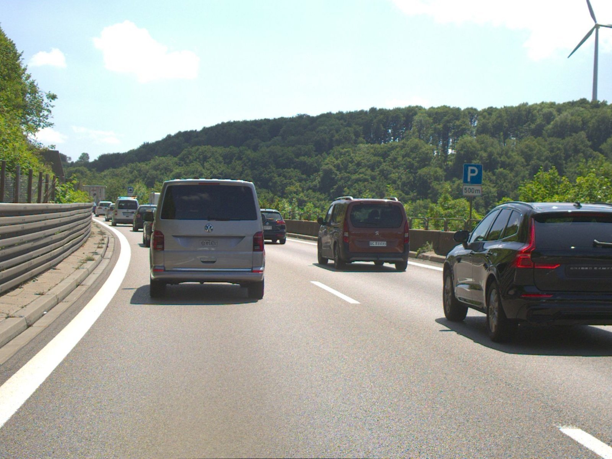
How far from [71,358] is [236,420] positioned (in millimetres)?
3937

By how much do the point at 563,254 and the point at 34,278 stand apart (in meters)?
10.8

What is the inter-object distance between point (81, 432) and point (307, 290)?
608 inches

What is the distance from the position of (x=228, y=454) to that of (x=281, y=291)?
50.0 ft

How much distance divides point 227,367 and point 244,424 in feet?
11.1

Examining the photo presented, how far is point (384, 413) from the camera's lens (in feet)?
32.0

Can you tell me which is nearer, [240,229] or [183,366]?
[183,366]

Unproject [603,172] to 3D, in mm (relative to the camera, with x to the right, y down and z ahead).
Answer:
(11848, -2261, 52420)

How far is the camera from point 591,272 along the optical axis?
13.9 metres

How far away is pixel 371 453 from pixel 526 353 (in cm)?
630

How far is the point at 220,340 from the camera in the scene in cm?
1485

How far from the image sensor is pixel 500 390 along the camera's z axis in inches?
441

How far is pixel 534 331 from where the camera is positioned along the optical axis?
14.1 m

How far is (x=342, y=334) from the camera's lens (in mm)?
15802

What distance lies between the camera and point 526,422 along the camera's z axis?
374 inches

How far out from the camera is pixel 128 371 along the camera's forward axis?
11.9 metres

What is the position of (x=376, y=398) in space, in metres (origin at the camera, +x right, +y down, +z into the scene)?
(0.57, 1.35, 10.53)

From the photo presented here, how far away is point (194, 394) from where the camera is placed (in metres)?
10.6

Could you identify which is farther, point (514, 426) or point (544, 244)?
point (544, 244)

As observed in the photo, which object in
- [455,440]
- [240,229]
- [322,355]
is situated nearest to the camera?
[455,440]

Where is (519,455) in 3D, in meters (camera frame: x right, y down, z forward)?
(1.33, 1.40, 8.22)

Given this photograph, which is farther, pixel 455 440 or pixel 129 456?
pixel 455 440

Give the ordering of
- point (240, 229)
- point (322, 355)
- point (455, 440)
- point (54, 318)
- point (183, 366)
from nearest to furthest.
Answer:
point (455, 440) → point (183, 366) → point (322, 355) → point (54, 318) → point (240, 229)
